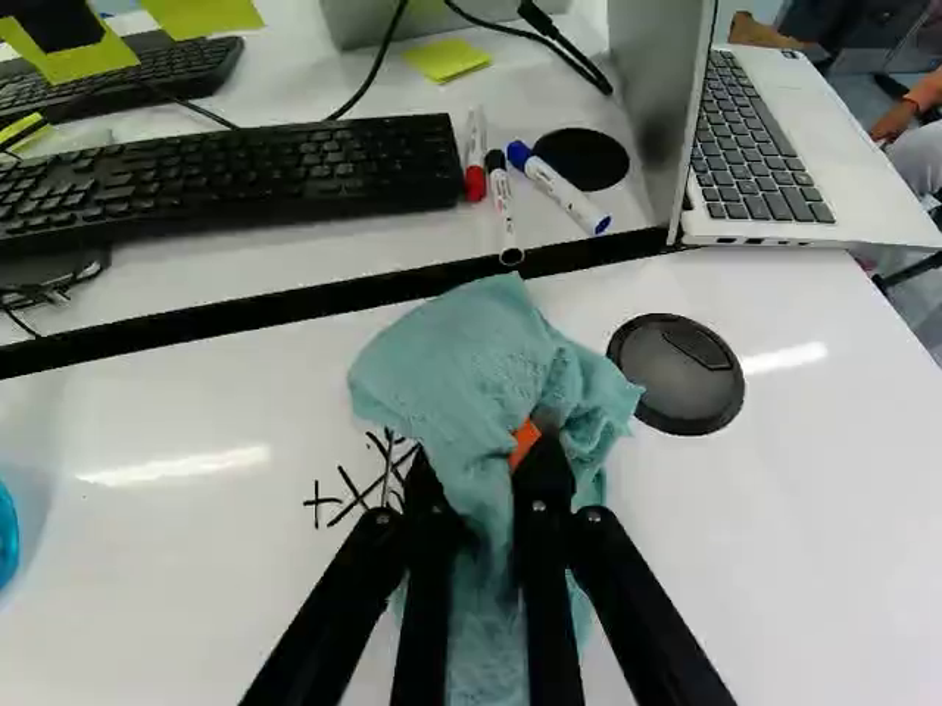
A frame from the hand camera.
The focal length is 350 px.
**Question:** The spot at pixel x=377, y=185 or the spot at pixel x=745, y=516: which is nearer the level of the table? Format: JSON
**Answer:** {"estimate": "spot at pixel x=745, y=516"}

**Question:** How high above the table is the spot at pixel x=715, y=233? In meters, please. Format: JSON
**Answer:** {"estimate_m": 0.017}

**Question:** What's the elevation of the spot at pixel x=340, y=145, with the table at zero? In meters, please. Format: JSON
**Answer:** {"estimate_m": 0.023}

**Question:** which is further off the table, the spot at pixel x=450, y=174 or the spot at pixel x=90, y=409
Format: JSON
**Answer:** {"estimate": "spot at pixel x=450, y=174"}

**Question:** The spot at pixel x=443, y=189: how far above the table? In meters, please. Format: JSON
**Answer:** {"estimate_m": 0.022}

